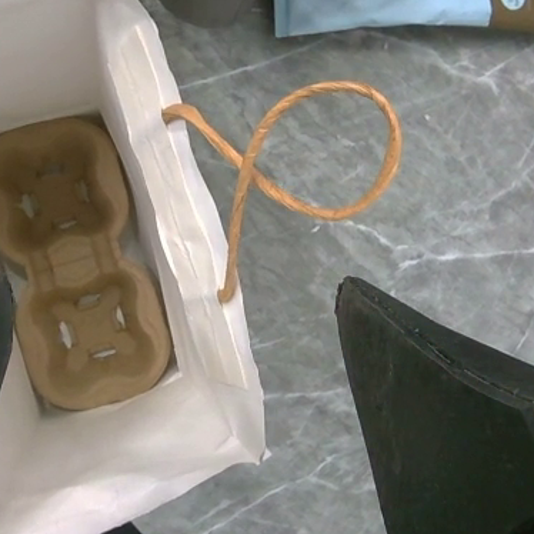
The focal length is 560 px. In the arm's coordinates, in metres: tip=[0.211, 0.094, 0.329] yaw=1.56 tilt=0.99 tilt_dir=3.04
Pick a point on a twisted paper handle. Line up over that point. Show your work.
Twisted paper handle: at (179, 112)
Where the gripper would land: (139, 283)
Gap right in the image ≈ 0.006 m
Gap up in the image ≈ 0.065 m
Image right, in the arm's axes = (cos(yaw), sin(yaw)) = (cos(1.56), sin(1.56)) = (0.011, 1.000)
Image up, in the arm's axes = (-sin(yaw), cos(yaw)) = (-1.000, 0.011)
Move = gap right × image right + gap up × image up = 0.006 × (0.011, 1.000) + 0.065 × (-1.000, 0.011) = (-0.065, 0.007) m
New position = tip + move = (0.211, 0.094) + (-0.065, 0.007) = (0.146, 0.101) m
Length of the move = √((-0.065)² + 0.007²) = 0.065 m
Lined up already (within 0.02 m)? 0.065 ≥ 0.02, so no
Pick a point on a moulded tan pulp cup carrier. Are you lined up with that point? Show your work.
Moulded tan pulp cup carrier: at (49, 179)
Where the gripper would land: (139, 283)
Gap right in the image ≈ -0.072 m
Gap up in the image ≈ 0.081 m
Image right, in the arm's axes = (cos(yaw), sin(yaw)) = (cos(1.56), sin(1.56)) = (0.011, 1.000)
Image up, in the arm's axes = (-sin(yaw), cos(yaw)) = (-1.000, 0.011)
Move = gap right × image right + gap up × image up = -0.072 × (0.011, 1.000) + 0.081 × (-1.000, 0.011) = (-0.082, -0.071) m
New position = tip + move = (0.211, 0.094) + (-0.082, -0.071) = (0.129, 0.023) m
Length of the move = √((-0.082)² + (-0.071)²) = 0.108 m
Lined up (within 0.02 m)? 0.108 ≥ 0.02, so no
